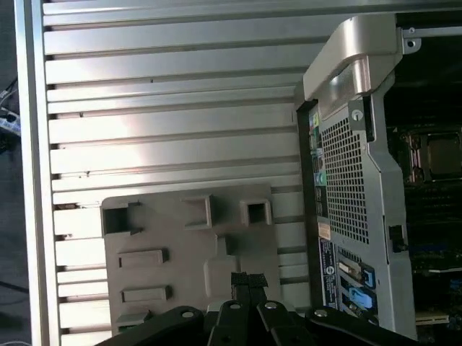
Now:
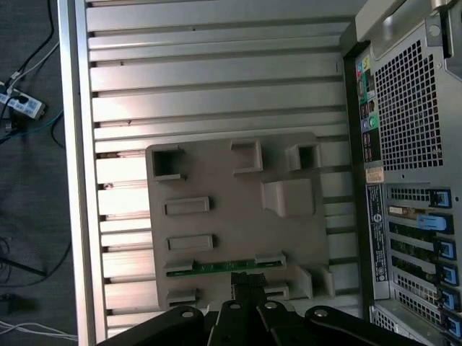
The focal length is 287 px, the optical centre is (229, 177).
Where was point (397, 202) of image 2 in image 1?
[345, 260]
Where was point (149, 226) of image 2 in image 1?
[105, 277]
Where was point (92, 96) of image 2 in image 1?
[50, 148]
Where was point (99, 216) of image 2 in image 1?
[57, 267]
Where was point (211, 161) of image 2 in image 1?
[167, 213]
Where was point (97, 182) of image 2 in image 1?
[55, 233]
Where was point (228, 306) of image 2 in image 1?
on the gripper
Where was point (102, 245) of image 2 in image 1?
[59, 296]
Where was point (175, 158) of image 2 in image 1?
[131, 210]
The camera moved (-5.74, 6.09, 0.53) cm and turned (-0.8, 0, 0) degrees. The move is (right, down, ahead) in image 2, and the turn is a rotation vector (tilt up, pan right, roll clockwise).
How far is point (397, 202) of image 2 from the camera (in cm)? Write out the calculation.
Match in image 1: (345, 260)
Lens distortion: small
Without the rotation = (345, 260) rotated by (0.8, 0, 0) degrees = (345, 256)
Shift in y = 256 − 202 = 54 px
Pixels from centre = 256 − 177 = 79 px
Depth = (focal length × move down − pixels from centre × move ahead) ÷ shift = (287 × 6.09 − 79 × 0.53) ÷ 54 = (1747.83 − 41.87) ÷ 54 = 1705.96 ÷ 54 = 31.6 cm
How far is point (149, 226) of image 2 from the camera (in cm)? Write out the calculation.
Match in image 1: (105, 277)
Lens distortion: small
Without the rotation = (105, 277) rotated by (0.8, 0, 0) degrees = (106, 273)
Shift in y = 273 − 226 = 47 px
Pixels from centre = 273 − 177 = 96 px
Depth = (focal length × move down − pixels from centre × move ahead) ÷ shift = (287 × 6.09 − 96 × 0.53) ÷ 47 = (1747.83 − 50.88) ÷ 47 = 1696.95 ÷ 47 = 36.1 cm
